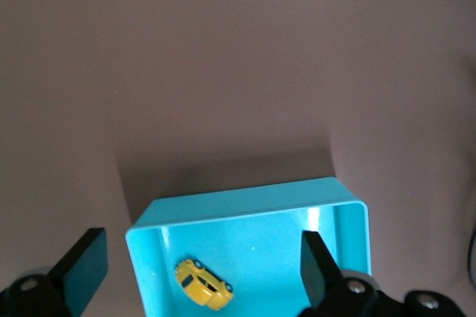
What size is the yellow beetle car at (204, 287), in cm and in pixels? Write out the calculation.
True span ≈ 10.5 cm
Edge pixels: (176, 266), (226, 304)
Apparent span = √((226 - 176)² + (304 - 266)²) = 63 px
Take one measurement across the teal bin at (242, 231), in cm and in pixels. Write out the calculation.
True span ≈ 32.1 cm
Edge pixels: (134, 271), (369, 241)
Apparent span = √((369 - 134)² + (271 - 241)²) = 237 px
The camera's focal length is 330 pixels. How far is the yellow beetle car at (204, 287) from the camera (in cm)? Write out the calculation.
Depth = focal length · true span / apparent span = 330 · 10.5 / 63 = 55.0 cm
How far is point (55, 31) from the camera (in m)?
0.48
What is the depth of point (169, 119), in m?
0.51
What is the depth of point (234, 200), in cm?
48.7
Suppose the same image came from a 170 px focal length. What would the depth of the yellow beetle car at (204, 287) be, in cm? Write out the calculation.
Depth = focal length · true span / apparent span = 170 · 10.5 / 63 = 28.3 cm
